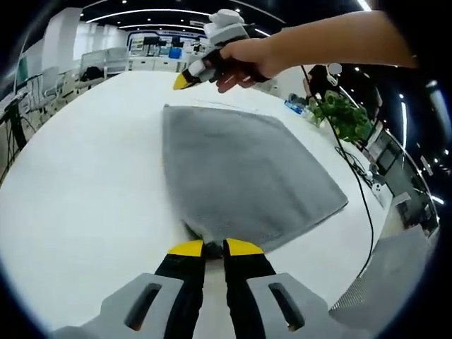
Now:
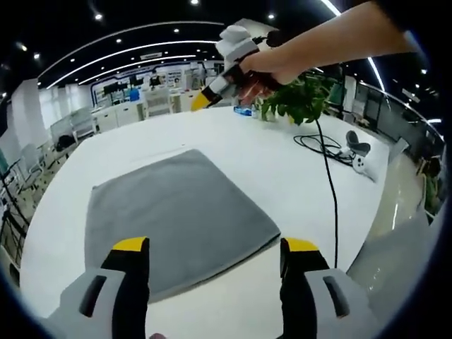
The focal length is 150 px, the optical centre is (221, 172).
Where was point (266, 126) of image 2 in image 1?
[312, 128]
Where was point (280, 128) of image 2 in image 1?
[323, 134]
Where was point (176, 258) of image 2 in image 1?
[293, 198]
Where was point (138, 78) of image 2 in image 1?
[180, 40]
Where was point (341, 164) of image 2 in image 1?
[365, 182]
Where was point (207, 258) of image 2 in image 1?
[314, 204]
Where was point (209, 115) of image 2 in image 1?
[264, 97]
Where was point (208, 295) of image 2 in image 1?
[322, 235]
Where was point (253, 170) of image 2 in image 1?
[319, 155]
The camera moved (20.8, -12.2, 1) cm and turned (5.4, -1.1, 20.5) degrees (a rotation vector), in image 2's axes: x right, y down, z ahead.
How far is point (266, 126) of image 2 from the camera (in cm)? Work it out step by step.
Match in image 1: (312, 128)
Lens distortion: too large to triangulate
Estimated depth ≈ 74.0 cm
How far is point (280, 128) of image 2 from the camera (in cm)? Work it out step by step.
Match in image 1: (323, 134)
Lens distortion: too large to triangulate
Estimated depth ≈ 73.0 cm
